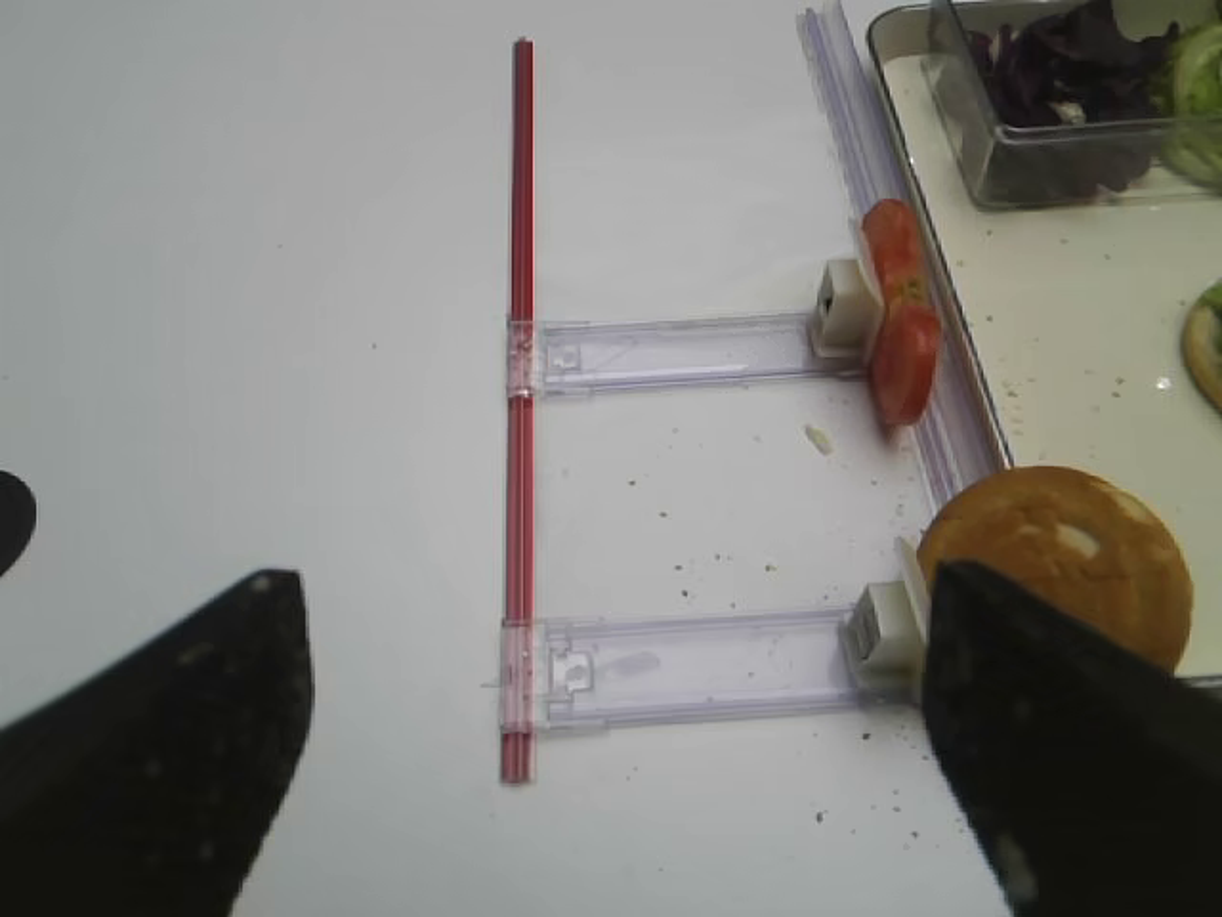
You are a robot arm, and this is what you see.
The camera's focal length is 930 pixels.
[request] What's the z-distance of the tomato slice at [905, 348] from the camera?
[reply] About 35.1 cm
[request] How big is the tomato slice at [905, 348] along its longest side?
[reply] About 4.5 cm
